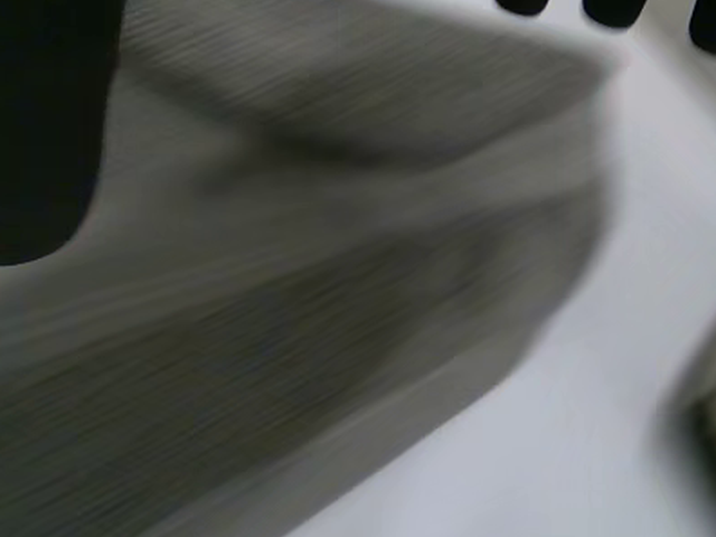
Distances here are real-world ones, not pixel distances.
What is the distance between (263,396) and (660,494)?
182mm

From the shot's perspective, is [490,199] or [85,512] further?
[490,199]

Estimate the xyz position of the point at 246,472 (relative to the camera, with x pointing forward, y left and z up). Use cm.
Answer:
(20.2, 3.0, -5.5)

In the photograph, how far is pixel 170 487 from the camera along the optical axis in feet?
0.620

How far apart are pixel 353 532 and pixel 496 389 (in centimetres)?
8.2

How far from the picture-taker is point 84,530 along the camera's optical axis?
0.175 metres

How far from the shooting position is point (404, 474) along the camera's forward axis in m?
0.233

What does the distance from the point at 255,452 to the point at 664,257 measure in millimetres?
283

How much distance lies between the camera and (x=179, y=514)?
18.8 centimetres

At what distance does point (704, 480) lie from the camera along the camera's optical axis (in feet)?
1.016

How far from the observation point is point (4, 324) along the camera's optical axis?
0.598ft

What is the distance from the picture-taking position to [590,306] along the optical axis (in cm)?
33.0

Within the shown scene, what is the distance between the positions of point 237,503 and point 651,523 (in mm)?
175

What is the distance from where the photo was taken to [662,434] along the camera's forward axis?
31.2cm

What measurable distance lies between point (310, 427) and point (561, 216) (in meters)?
0.186

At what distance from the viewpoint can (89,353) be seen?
190mm

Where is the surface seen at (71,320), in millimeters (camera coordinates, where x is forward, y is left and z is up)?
(190, 73, -13)

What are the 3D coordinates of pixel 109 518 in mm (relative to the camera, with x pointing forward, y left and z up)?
(179, 58, -59)

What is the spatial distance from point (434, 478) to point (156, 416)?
9.5 cm

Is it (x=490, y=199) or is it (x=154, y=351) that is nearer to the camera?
(x=154, y=351)
